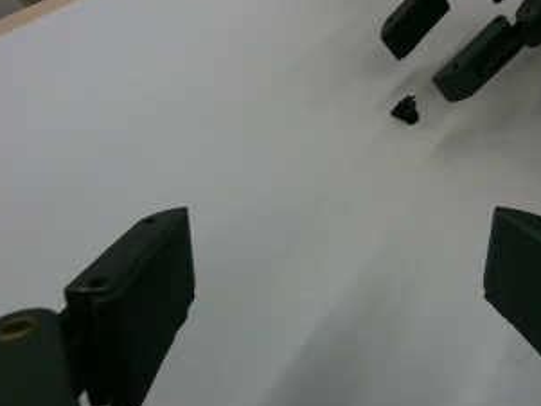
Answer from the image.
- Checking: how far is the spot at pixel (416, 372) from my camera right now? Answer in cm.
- About 14.4 cm.
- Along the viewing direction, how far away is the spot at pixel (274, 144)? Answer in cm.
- It's 23.8 cm away.
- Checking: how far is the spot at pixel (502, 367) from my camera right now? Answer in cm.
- Somewhere near 14.0 cm.
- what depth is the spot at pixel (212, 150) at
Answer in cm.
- It's roughly 24.2 cm from the lens.
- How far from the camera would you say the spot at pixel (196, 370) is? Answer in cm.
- Roughly 15.8 cm from the viewpoint.
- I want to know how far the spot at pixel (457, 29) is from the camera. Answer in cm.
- About 29.8 cm.
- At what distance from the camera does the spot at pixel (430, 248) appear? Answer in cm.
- The depth is 17.7 cm.
